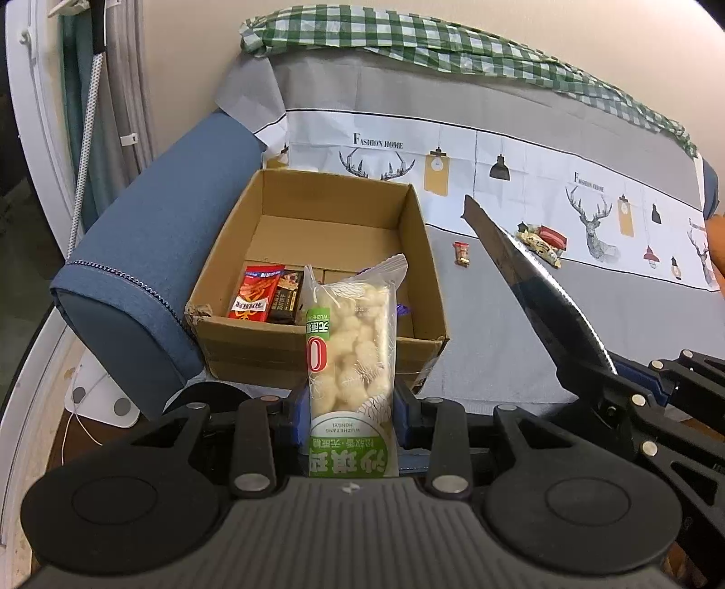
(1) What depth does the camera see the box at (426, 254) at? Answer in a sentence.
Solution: The box at (426, 254) sits 45.6 cm from the camera.
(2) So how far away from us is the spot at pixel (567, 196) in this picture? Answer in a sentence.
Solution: Looking through the camera, the spot at pixel (567, 196) is about 74.8 cm away.
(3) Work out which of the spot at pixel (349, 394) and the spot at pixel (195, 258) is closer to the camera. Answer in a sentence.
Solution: Comparing how far the spot at pixel (349, 394) and the spot at pixel (195, 258) are from the camera, the nearer is the spot at pixel (349, 394).
